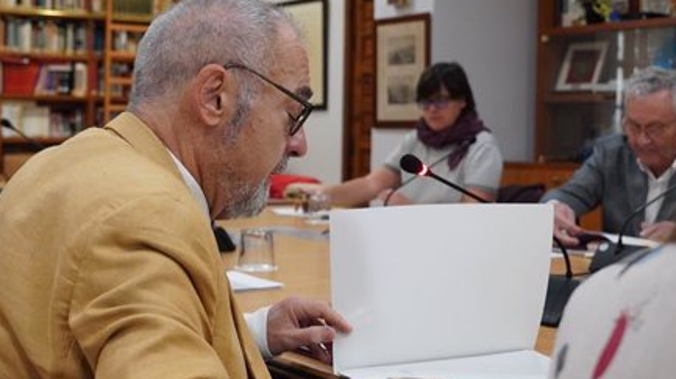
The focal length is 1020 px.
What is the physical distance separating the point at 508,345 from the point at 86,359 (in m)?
0.69

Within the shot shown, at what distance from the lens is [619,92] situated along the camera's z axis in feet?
17.8

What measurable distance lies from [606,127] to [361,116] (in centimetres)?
185

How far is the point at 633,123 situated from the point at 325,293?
1643 mm

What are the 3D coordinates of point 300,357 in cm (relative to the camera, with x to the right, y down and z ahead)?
(-6, 26, 155)

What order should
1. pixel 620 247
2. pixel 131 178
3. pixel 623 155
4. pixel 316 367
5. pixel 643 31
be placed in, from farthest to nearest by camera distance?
pixel 643 31 > pixel 623 155 > pixel 620 247 > pixel 316 367 > pixel 131 178

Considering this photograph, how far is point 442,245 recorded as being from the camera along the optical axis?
1446 mm

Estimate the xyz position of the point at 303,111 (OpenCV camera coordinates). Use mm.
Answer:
(-49, -111, 1442)

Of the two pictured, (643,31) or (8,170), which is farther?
(8,170)

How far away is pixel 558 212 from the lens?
9.98 feet

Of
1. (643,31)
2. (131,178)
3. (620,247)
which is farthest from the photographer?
(643,31)

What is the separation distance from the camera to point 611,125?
17.9ft

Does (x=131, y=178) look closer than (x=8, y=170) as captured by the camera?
Yes

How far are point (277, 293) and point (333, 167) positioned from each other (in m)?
4.89

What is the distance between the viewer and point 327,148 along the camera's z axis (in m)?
7.00

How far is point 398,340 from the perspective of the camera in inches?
56.8

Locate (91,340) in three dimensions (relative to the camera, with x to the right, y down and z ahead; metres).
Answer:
(-0.25, 0.15, 1.02)

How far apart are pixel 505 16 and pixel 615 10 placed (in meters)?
0.60

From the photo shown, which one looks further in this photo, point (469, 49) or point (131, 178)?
point (469, 49)

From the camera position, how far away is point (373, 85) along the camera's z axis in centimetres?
605

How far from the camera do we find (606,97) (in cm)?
546

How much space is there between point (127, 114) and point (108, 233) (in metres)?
0.33

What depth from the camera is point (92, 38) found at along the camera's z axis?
319 inches
